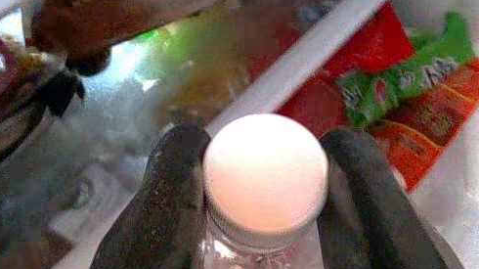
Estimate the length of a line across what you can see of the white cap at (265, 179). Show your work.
Actual span ≈ 2.9 cm
Opposite edges: (265, 114), (265, 247)
Span in pixels = 247 - 114 = 133 px
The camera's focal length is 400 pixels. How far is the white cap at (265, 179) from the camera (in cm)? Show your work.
Depth = focal length × actual span / span in pixels = 400 × 2.9 / 133 = 8.7 cm
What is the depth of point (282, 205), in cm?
8.2
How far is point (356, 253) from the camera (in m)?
0.069
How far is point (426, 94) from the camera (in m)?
0.454
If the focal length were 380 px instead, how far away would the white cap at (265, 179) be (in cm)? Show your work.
Depth = focal length × actual span / span in pixels = 380 × 2.9 / 133 = 8.3 cm
